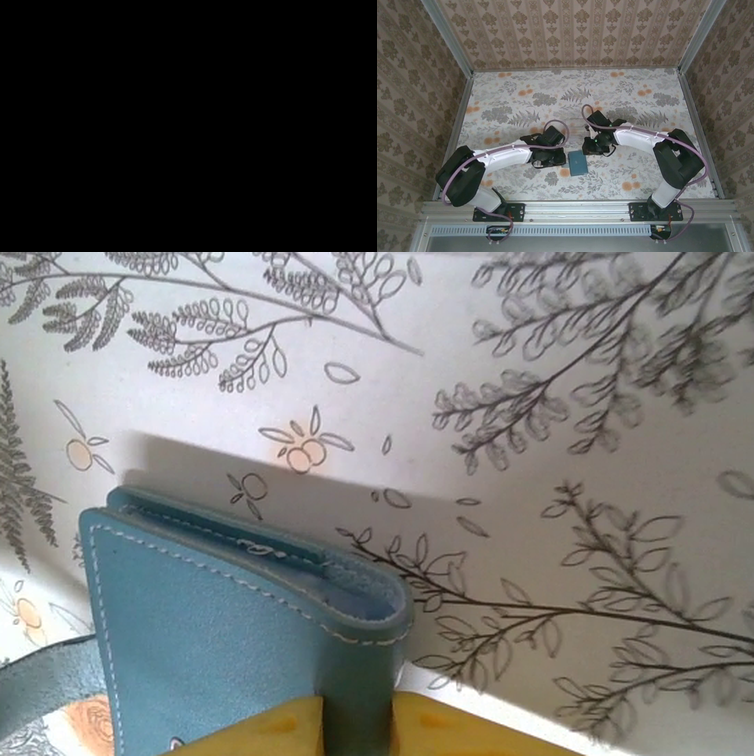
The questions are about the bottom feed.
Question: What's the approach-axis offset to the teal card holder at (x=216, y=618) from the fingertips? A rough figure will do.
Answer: About 0.01 m, forward only.

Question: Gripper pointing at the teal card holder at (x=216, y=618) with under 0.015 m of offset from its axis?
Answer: No.

